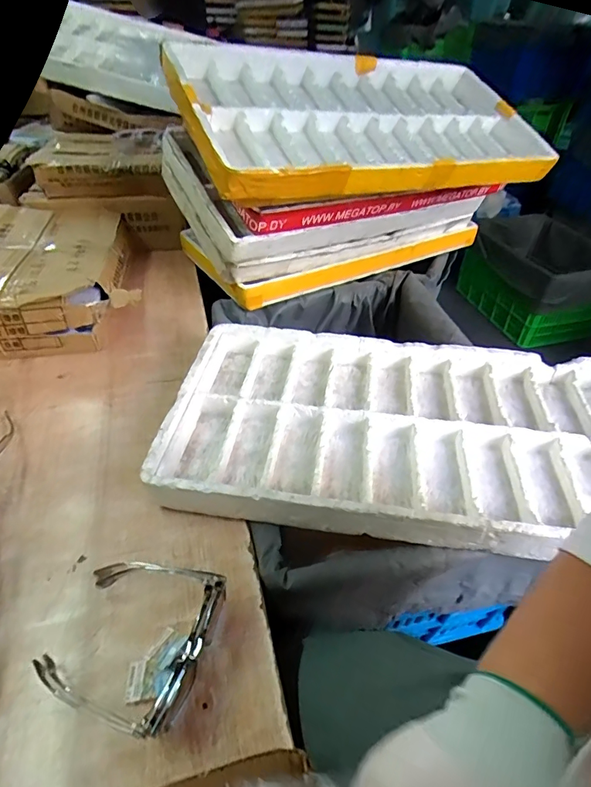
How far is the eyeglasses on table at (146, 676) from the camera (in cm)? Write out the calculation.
Endpoints: (199, 570), (118, 731)
Real size ≈ 18.5 cm
Size in pixels = √((199 − 118)² + (731 − 570)²) = 180 px
Focal length ≈ 440 px
Depth = focal length × real size / size in pixels = 440 × 18.5 / 180 = 45.2 cm
